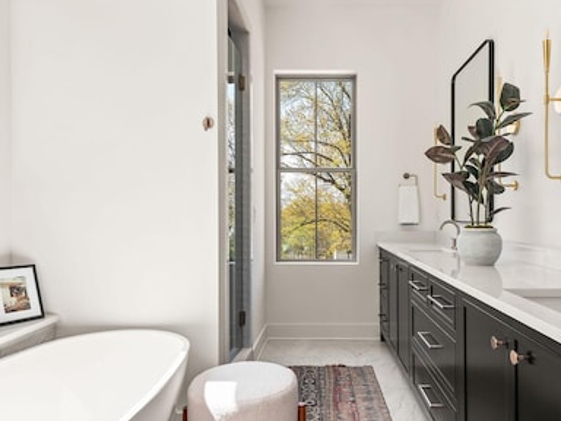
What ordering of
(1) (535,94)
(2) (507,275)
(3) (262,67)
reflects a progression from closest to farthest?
(2) (507,275) → (1) (535,94) → (3) (262,67)

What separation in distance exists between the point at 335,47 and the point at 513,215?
7.45 feet

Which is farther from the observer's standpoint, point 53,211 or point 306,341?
point 306,341

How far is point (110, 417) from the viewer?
1.95m

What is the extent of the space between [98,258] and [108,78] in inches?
34.4

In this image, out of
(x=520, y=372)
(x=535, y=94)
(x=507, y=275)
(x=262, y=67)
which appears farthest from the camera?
(x=262, y=67)

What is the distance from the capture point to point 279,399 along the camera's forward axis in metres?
1.71

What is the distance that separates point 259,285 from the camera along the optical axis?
12.0ft

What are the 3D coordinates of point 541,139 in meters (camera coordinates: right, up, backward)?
(1.27, 0.34, -2.11)

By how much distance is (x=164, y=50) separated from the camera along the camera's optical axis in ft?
7.35

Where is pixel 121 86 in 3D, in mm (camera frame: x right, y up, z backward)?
(-759, 596, -2265)

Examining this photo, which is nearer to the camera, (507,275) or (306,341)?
(507,275)

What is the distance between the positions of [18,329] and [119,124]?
3.32ft

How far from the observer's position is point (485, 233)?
6.96 ft

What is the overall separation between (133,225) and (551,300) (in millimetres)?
1827

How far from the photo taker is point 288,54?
399 centimetres

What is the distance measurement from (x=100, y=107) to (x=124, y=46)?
0.32 meters

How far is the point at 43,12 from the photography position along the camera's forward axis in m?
2.31

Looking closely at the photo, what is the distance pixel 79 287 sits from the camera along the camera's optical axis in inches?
90.8

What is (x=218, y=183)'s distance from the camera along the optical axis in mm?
2234

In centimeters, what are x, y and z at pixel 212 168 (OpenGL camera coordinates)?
(-32, 20, -222)

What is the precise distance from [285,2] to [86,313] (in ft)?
9.68

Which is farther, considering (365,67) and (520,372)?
(365,67)
